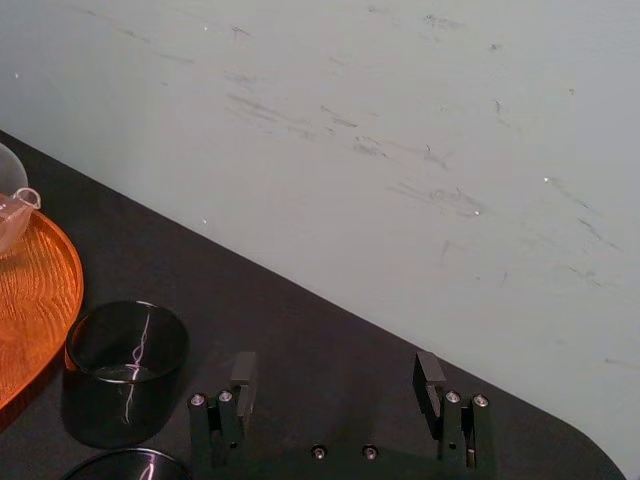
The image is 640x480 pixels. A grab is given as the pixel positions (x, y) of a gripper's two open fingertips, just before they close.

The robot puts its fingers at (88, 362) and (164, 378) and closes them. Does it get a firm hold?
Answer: No

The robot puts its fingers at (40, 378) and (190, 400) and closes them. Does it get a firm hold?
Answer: Yes

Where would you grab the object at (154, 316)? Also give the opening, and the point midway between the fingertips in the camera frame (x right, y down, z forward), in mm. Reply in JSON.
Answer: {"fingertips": [[41, 370], [198, 375]], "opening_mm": 87, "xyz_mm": [-119, 78, 238]}

